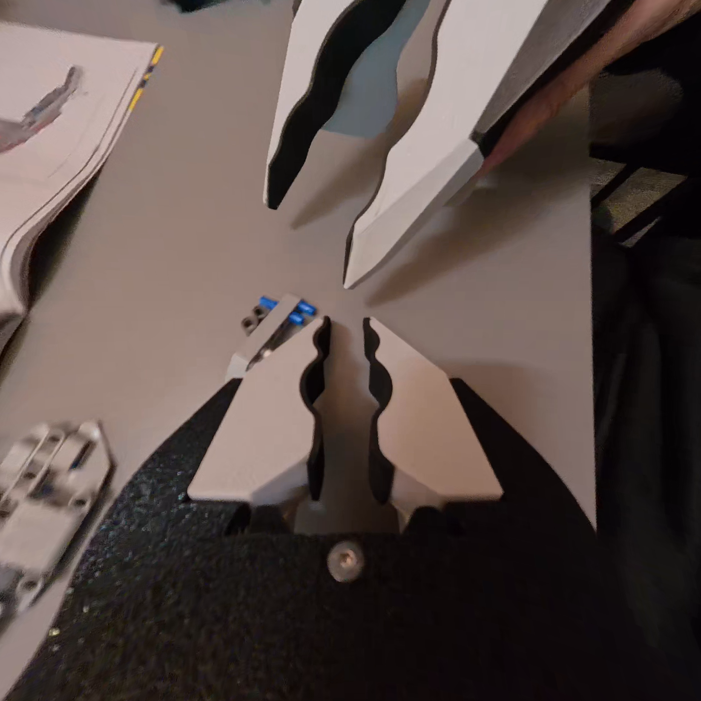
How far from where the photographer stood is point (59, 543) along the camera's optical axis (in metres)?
0.12

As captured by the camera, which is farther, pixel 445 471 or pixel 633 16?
pixel 633 16

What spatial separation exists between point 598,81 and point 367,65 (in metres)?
0.20

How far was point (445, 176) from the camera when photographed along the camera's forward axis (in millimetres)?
93

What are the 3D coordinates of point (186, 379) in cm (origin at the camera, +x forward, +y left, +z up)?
(14.9, 8.1, -1.5)

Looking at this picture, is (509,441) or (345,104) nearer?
(509,441)

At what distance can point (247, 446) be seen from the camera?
2.90 inches

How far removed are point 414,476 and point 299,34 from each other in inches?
5.99

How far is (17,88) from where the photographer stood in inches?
7.70

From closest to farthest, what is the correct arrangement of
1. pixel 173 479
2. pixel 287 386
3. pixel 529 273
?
pixel 173 479
pixel 287 386
pixel 529 273

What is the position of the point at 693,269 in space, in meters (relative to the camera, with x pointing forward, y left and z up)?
(0.183, -0.204, 0.048)

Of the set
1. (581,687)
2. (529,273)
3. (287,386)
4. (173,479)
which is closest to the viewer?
(581,687)

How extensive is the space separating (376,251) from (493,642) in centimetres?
10.5

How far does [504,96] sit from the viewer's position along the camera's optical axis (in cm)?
8.0

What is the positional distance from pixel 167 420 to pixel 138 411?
1.5cm

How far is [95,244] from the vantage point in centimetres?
16.8

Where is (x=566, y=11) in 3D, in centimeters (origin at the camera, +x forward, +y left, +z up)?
(7.1, -4.9, 7.7)

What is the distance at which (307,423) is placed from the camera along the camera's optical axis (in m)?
0.08

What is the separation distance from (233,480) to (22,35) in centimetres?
34.6

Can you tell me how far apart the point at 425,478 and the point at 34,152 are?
277 millimetres

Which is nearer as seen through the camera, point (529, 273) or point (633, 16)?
point (633, 16)

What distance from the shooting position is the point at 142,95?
0.19 m

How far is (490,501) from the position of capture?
2.48 inches
